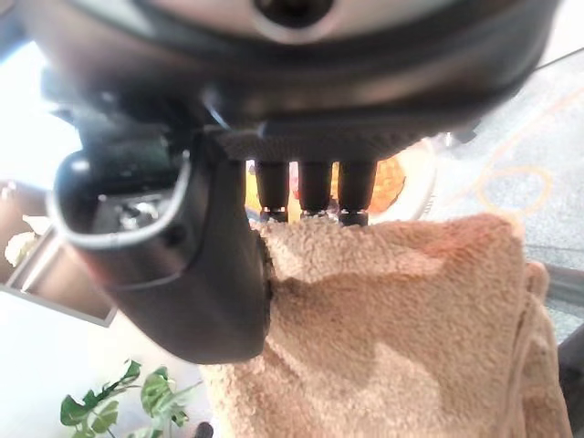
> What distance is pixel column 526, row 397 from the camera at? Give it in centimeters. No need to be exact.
Approximately 11 centimeters.
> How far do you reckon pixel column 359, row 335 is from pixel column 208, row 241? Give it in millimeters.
Approximately 67 millimeters.
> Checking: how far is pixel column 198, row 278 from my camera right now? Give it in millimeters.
64 millimeters or so.
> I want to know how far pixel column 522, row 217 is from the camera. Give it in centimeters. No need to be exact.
The depth is 61 centimeters.
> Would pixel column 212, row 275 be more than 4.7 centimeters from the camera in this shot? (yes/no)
yes
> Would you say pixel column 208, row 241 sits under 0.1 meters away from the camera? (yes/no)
yes
